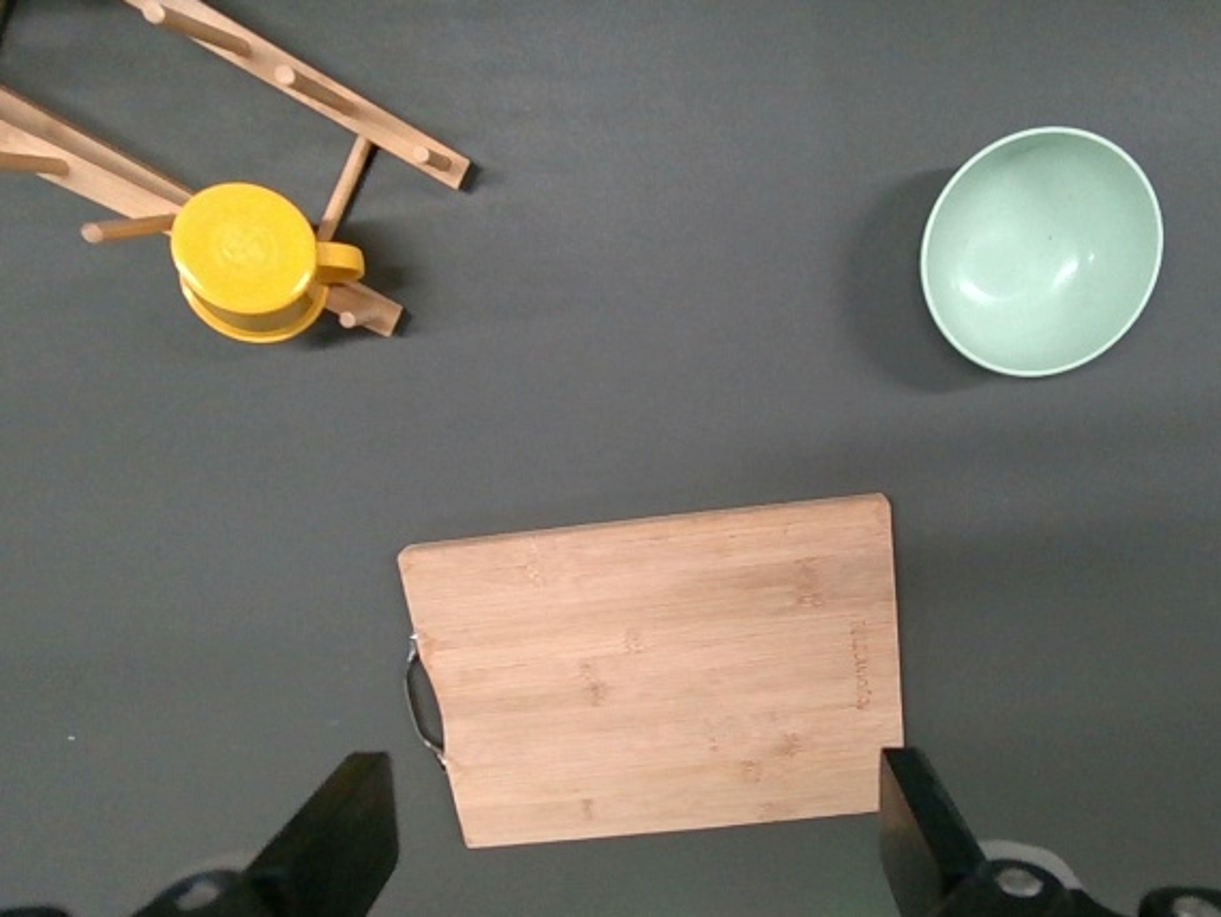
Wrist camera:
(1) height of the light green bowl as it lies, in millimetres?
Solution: ~50 mm
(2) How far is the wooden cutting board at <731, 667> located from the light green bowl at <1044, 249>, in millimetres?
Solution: ~336 mm
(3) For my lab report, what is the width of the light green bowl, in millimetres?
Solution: ~131 mm
